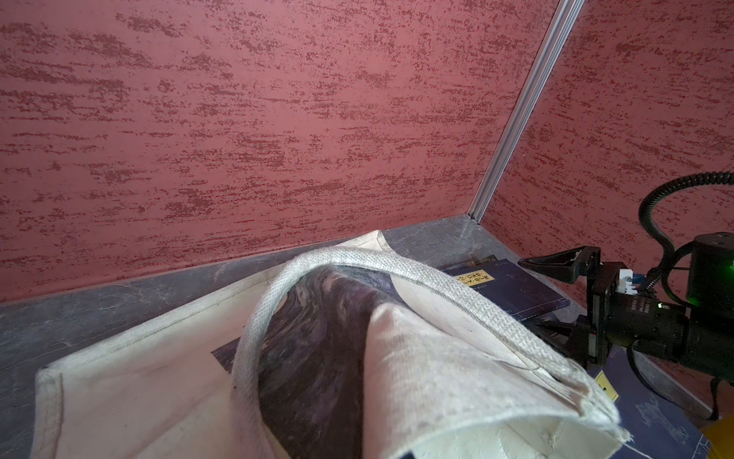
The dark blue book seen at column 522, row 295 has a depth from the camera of 459 millimeters.
